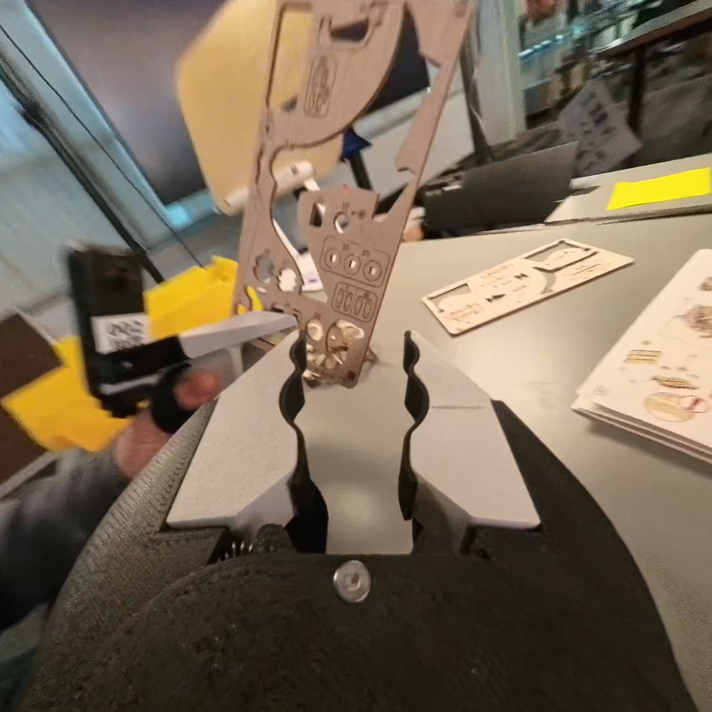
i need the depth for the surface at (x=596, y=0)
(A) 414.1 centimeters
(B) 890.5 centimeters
A
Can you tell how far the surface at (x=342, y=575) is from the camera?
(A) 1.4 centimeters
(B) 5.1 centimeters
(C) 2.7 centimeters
B
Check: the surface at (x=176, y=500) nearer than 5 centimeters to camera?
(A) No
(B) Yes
A
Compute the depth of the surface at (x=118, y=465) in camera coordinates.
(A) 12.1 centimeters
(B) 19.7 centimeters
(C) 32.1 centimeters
B
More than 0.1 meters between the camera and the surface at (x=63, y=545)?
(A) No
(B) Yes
B
